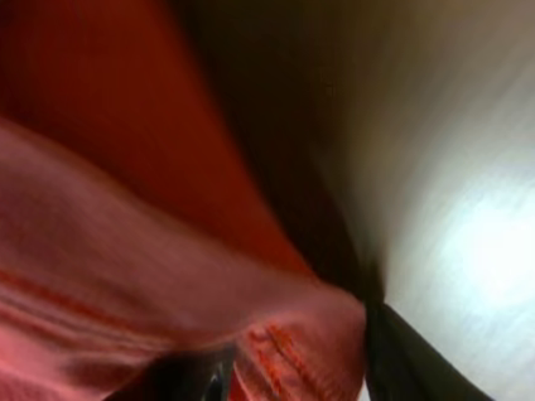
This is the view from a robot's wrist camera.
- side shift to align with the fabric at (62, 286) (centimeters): left: 5
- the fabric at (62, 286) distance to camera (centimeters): 9
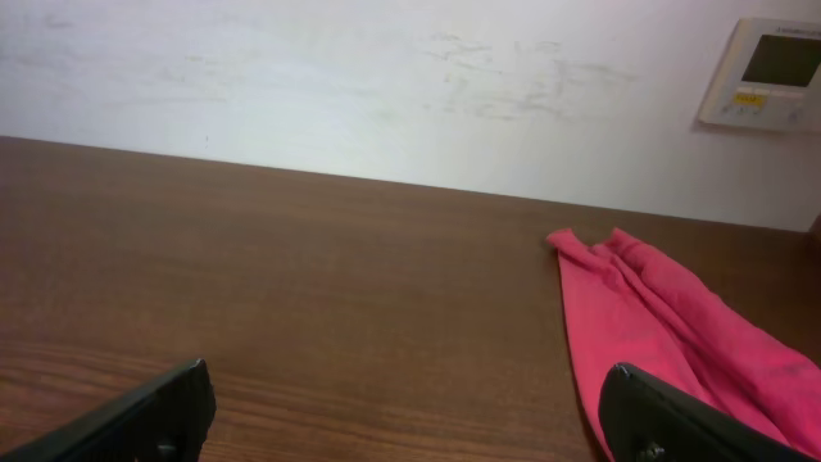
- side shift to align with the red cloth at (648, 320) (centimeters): right: 22
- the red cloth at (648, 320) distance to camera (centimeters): 37
